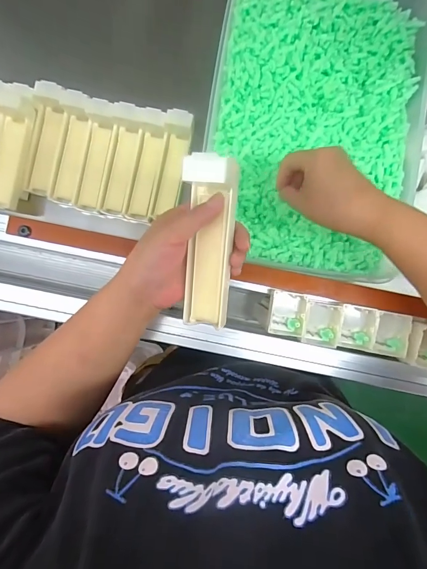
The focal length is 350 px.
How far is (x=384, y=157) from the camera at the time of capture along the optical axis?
42.5cm

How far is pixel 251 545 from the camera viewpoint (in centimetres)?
18.1

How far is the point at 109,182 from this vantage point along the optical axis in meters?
0.48

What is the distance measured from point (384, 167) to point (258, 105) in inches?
6.78

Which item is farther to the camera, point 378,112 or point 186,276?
point 378,112

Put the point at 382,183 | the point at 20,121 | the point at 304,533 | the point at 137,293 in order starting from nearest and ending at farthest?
the point at 304,533 → the point at 137,293 → the point at 382,183 → the point at 20,121

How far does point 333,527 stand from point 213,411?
10.4 centimetres

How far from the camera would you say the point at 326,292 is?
371 millimetres

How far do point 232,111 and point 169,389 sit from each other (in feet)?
1.13

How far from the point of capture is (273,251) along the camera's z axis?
16.55 inches

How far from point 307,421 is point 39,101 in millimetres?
510

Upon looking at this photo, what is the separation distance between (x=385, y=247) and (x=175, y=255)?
177 mm

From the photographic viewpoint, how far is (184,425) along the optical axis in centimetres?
24.4

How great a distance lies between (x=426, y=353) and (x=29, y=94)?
0.57m

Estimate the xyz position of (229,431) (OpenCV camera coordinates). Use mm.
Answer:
(11, 100, 238)

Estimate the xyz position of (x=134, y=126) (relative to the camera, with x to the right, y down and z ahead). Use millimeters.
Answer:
(-109, -217, 482)

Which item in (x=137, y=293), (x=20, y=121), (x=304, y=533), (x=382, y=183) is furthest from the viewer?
(x=20, y=121)

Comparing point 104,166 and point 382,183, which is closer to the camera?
point 382,183

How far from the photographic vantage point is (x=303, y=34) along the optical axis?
418 millimetres

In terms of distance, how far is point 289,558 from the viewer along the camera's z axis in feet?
0.58

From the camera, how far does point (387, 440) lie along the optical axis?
0.25 metres

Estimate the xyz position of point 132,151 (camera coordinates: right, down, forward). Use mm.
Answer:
(-112, -183, 483)
